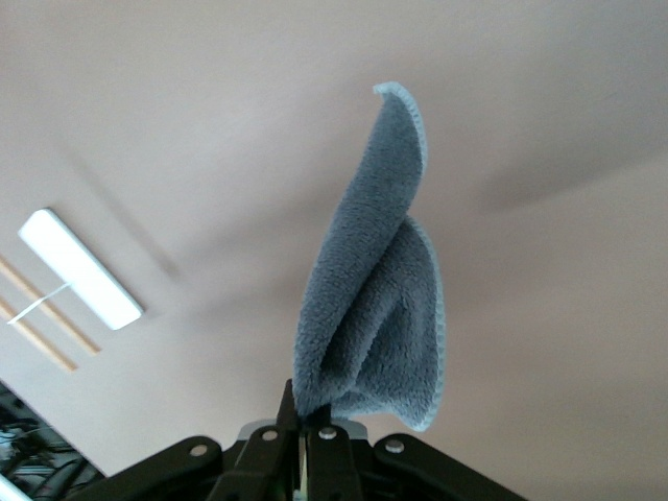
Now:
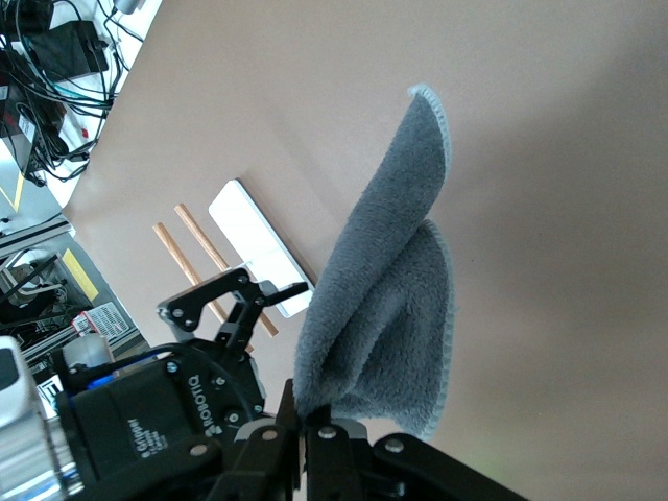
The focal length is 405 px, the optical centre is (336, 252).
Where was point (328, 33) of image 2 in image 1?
[111, 97]
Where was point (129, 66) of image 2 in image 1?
out of view
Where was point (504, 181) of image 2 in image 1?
[267, 231]
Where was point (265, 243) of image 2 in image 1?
[84, 266]
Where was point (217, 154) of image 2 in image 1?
[21, 183]
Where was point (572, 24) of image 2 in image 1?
[292, 130]
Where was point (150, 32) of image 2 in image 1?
out of view
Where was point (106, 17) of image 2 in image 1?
out of view
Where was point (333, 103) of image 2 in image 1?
[126, 155]
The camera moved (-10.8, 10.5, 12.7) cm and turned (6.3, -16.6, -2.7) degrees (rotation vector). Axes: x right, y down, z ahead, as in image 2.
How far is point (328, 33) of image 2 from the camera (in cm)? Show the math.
In image 1: (111, 97)
Lens distortion: small
Without the rotation = (111, 97) rotated by (-6.3, 16.6, 2.7) degrees = (257, 153)
Parallax in y = 153 - 33 = 120 px
Pixels from centre = 153 - 252 = -99 px
Depth = (focal length * move down - pixels from centre * move ahead) / parallax = (405 * 10.5 - (-99) * 12.7) / 120 = (4252.5 - (-1257.3)) / 120 = 5509.8 / 120 = 45.9 cm
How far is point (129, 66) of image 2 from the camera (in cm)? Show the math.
In image 1: out of view, so can't triangulate
Depth ~ 68.8 cm
